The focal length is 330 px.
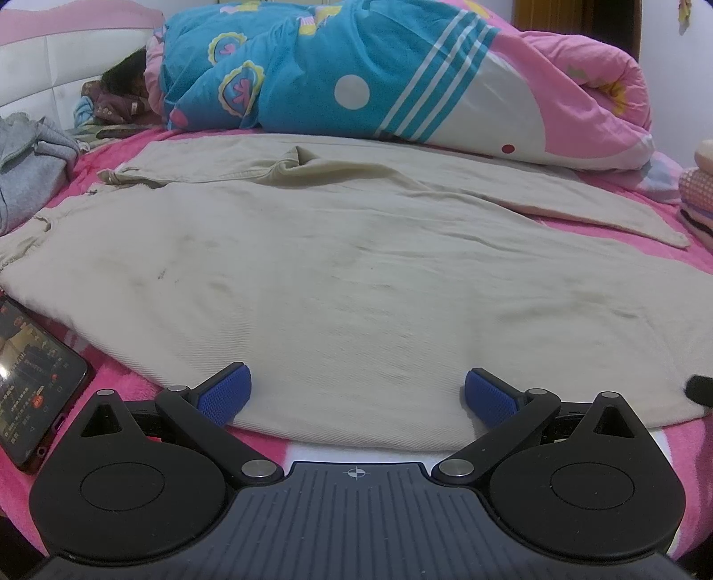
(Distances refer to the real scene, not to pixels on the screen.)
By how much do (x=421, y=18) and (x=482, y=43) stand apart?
0.103 metres

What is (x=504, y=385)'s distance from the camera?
115mm

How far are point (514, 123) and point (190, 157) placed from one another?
48.7 centimetres

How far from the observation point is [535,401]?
8.8 centimetres

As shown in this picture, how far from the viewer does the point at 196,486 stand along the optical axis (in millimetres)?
52

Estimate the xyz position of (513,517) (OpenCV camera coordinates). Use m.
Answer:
(0.028, 0.040, 0.045)

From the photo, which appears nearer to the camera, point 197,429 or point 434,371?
point 197,429

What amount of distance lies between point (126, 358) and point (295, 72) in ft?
1.768

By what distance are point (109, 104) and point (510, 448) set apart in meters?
1.145

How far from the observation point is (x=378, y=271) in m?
0.210

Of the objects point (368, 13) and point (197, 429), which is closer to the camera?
point (197, 429)

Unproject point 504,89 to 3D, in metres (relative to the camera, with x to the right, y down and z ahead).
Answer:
(0.221, -0.307, 0.401)

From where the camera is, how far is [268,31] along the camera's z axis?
51.6 cm

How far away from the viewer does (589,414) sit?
0.239 feet

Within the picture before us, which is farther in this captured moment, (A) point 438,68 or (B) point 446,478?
(A) point 438,68

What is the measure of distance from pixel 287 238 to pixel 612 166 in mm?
627

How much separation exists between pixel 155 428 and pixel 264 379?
0.208 feet

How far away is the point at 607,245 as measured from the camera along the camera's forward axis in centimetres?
27.6

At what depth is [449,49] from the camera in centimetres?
38.8

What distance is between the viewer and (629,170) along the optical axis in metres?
0.501

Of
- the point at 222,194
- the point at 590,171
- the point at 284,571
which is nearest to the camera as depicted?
the point at 284,571

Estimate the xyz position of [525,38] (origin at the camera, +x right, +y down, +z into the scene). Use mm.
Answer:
(351, -531, 478)

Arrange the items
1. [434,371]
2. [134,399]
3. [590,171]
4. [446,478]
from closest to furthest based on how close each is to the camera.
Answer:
[446,478] → [134,399] → [434,371] → [590,171]
